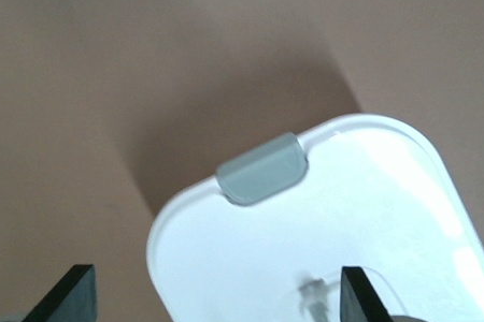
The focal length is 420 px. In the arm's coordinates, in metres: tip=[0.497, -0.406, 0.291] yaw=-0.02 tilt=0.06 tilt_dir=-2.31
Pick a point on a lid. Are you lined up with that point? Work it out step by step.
Lid: pixel (381, 191)
Going straight down, the gripper lands at: (238, 191)
Offset right in the image ≈ 0.103 m
Offset up in the image ≈ -0.001 m
Image right, in the arm's axes = (cos(yaw), sin(yaw)) = (cos(-0.02), sin(-0.02)) = (1.000, -0.020)
Image up, in the arm's axes = (-sin(yaw), cos(yaw)) = (0.020, 1.000)
Move = offset right × image right + offset up × image up = 0.103 × (1.000, -0.020) + (-0.001) × (0.020, 1.000) = (0.103, -0.003) m
Target = tip + move = (0.497, -0.406) + (0.103, -0.003) = (0.600, -0.409) m
Distance to move = √(0.103² + (-0.003)²) = 0.103 m
Lined up (within 0.02 m)? 0.103 ≥ 0.02, so no
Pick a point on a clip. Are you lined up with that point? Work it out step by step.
Clip: pixel (262, 170)
Going straight down, the gripper lands at: (238, 191)
Offset right in the image ≈ 0.018 m
Offset up in the image ≈ 0.016 m
Image right, in the arm's axes = (cos(yaw), sin(yaw)) = (cos(-0.02), sin(-0.02)) = (1.000, -0.020)
Image up, in the arm's axes = (-sin(yaw), cos(yaw)) = (0.020, 1.000)
Move = offset right × image right + offset up × image up = 0.018 × (1.000, -0.020) + 0.016 × (0.020, 1.000) = (0.018, 0.016) m
Target = tip + move = (0.497, -0.406) + (0.018, 0.016) = (0.515, -0.390) m
Distance to move = √(0.018² + 0.016²) = 0.024 m
Lined up (within 0.02 m)? 0.024 ≥ 0.02, so no
